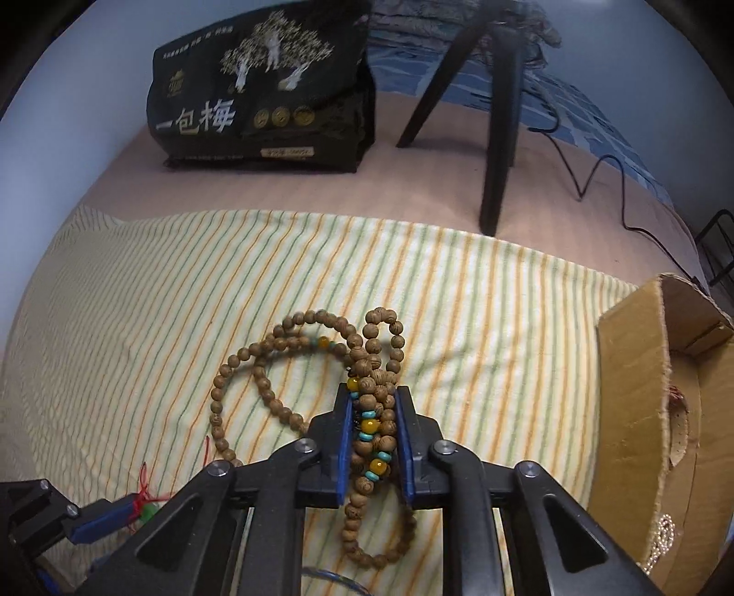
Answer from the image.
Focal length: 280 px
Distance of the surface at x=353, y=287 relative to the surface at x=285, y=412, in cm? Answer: 7.5
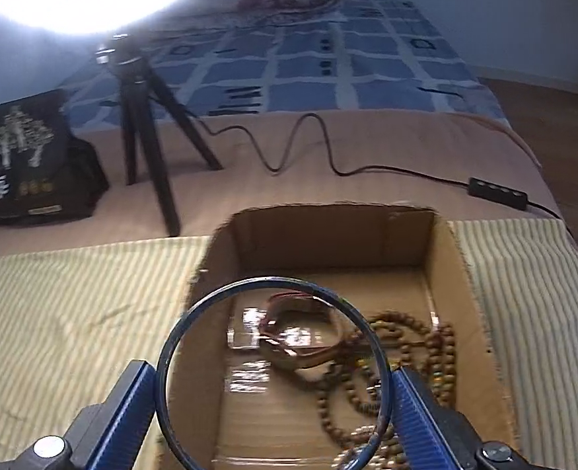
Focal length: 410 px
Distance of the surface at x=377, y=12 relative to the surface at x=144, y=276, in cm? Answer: 116.7
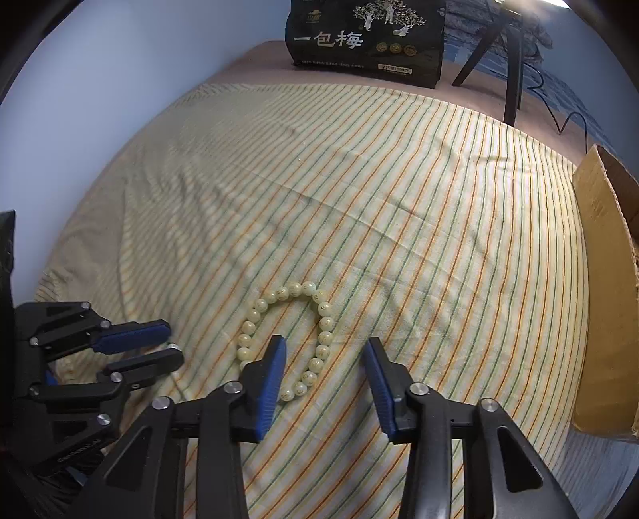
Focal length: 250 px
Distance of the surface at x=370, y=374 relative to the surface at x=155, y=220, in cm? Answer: 21.6
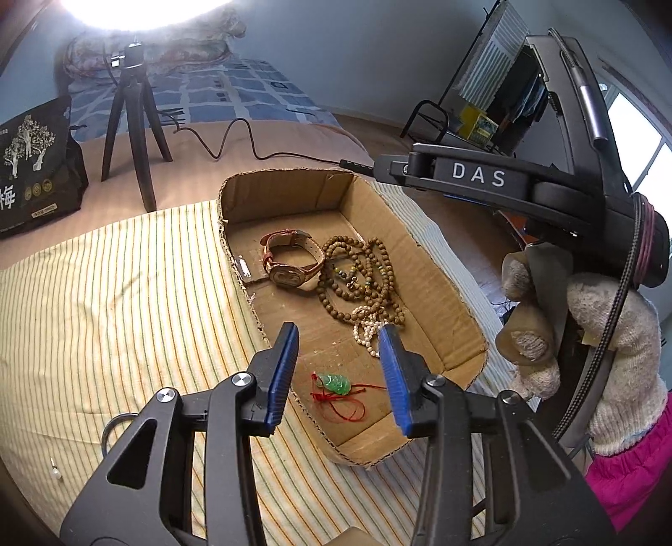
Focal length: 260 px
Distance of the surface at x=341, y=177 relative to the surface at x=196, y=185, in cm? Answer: 19.2
